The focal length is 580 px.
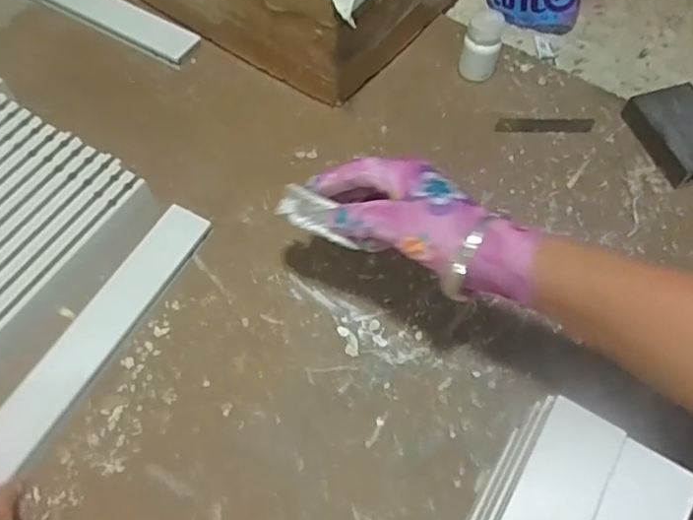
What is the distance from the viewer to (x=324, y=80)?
575 mm

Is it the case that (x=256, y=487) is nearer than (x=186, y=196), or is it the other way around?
(x=256, y=487)

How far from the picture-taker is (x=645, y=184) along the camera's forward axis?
1.809 feet

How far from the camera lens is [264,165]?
56.2 centimetres

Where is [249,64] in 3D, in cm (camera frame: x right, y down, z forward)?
(-10.3, -20.7, 62.5)

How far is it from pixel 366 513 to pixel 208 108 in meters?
0.411

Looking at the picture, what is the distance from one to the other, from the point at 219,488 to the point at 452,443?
0.565 feet

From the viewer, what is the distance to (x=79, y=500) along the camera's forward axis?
41.3 cm

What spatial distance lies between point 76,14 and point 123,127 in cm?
17.4

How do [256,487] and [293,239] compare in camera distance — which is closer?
[256,487]

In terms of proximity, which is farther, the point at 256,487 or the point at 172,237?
the point at 172,237

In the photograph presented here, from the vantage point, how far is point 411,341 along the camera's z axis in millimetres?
473

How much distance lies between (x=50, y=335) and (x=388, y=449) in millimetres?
285

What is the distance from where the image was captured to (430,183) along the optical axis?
0.374m

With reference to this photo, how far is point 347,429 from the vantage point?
436mm

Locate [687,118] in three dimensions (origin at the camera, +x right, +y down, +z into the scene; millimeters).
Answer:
(335, -139, 571)

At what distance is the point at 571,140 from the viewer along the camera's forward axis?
0.589m

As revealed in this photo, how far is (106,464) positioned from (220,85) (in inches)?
15.02

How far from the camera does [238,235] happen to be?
522 mm

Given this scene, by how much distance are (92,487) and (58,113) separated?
0.364 metres

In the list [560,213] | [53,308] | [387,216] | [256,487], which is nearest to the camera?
[387,216]

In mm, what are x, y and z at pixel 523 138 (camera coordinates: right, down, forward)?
(177, -122, 586)

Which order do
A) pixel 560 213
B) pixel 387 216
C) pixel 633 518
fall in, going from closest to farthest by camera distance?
pixel 633 518 → pixel 387 216 → pixel 560 213
